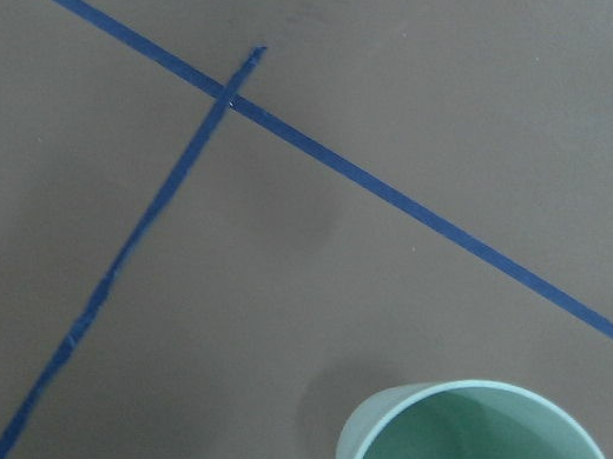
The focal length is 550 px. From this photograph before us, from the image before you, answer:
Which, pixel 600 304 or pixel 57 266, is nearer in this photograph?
pixel 57 266

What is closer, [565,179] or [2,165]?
[2,165]

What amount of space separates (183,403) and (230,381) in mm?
30

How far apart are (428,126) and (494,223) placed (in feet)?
0.243

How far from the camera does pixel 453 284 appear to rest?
1.129ft

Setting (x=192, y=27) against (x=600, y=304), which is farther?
(x=600, y=304)

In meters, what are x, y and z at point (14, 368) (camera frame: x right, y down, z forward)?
(-0.170, 0.081, 0.319)

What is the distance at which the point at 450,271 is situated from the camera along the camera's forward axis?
34.4 centimetres

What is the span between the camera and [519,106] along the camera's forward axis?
34.7 cm

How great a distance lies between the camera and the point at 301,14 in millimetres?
334

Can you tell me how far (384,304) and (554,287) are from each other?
0.363ft

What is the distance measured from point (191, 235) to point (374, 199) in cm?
11.3

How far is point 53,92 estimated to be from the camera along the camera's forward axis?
32.0cm

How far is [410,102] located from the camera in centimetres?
34.0

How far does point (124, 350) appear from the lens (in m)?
0.325

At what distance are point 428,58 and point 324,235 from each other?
0.423ft

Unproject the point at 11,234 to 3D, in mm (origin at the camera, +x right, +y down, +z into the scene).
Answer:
(-172, 3, 318)

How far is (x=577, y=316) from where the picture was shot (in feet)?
1.155

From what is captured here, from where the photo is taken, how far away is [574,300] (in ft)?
1.155

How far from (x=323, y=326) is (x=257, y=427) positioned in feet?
0.238

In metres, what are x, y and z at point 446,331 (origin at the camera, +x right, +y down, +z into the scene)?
(0.087, 0.064, 0.344)
